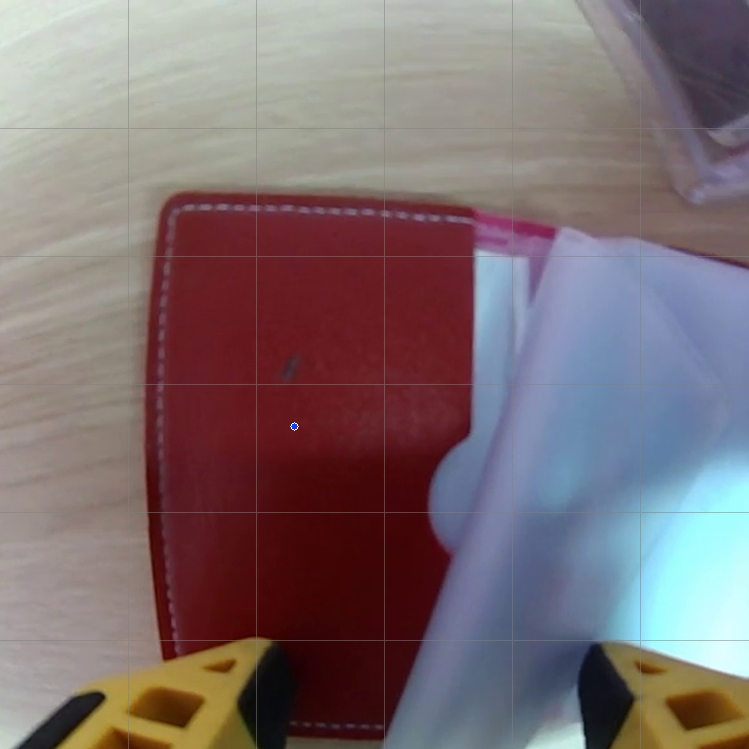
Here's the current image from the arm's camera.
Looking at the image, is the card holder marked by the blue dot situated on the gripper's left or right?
left
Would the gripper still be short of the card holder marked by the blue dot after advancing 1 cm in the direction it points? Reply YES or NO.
YES
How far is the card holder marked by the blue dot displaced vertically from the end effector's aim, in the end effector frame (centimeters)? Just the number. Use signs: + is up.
3.7
